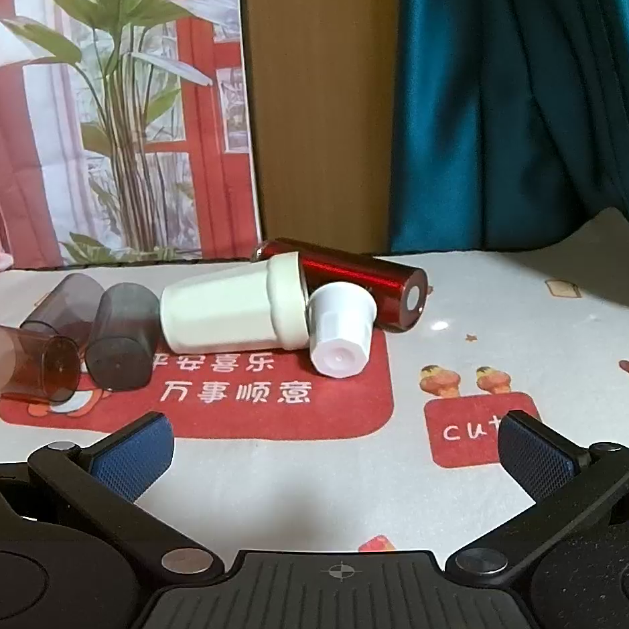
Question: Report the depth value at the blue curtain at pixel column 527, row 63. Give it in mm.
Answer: Depth: 476 mm.

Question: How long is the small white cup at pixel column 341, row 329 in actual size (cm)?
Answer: I'd say 8.7 cm.

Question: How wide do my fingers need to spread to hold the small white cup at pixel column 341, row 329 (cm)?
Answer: Roughly 5.6 cm.

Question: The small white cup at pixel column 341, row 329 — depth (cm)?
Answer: That's 42.0 cm.

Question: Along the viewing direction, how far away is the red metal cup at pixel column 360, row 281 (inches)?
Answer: Close to 19.0 in.

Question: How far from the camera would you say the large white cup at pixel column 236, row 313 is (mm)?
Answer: Around 435 mm.

